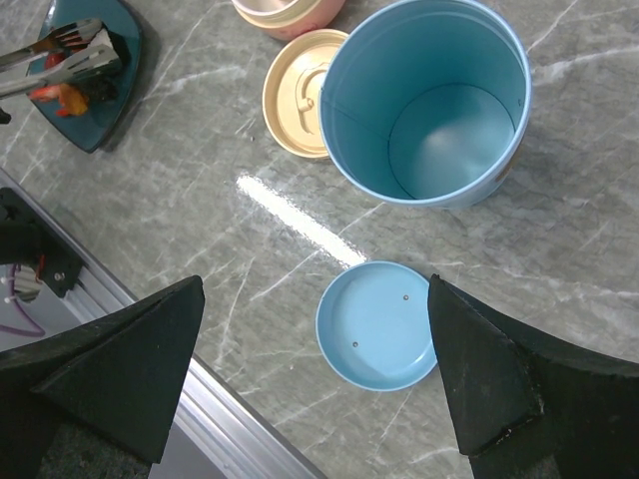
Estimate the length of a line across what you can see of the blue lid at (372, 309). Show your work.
Actual size ≈ 11.1 cm
Edges: (368, 263), (380, 390)
Apparent size = sqrt((380 - 368)^2 + (390 - 263)^2) = 128 px
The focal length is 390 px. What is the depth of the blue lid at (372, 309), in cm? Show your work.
Depth = focal length * actual size / apparent size = 390 * 11.1 / 128 = 33.8 cm
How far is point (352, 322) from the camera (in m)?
0.363
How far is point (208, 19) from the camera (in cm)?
43.1
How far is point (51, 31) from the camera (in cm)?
50.3
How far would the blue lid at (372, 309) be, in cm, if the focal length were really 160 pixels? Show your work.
Depth = focal length * actual size / apparent size = 160 * 11.1 / 128 = 13.9 cm
